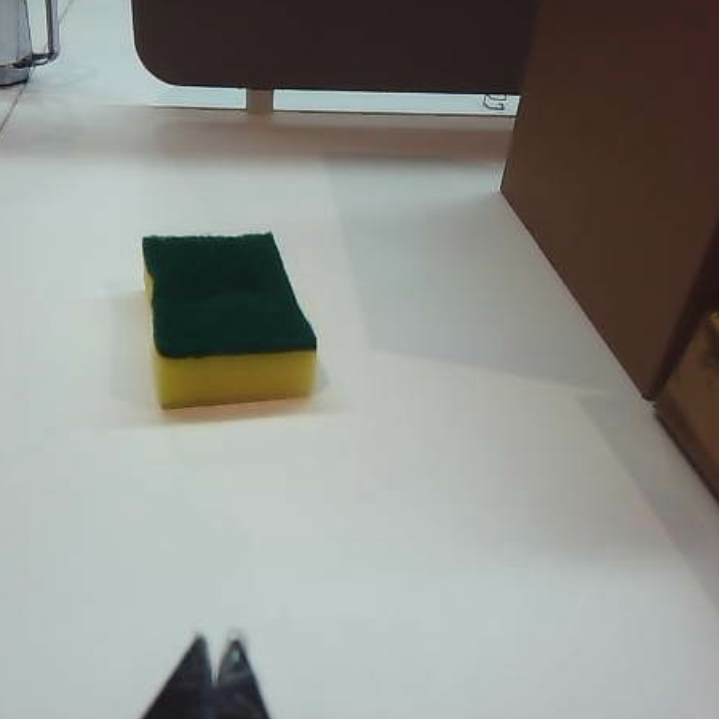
<question>Tell me how wide the yellow sponge is.</question>
<answer>6.7 cm</answer>
<question>Could you estimate how far the upright brown cardboard box is from the camera?</question>
<answer>33.1 cm</answer>
<question>From this vantage point, how far off is the yellow sponge?</question>
<answer>32.1 cm</answer>
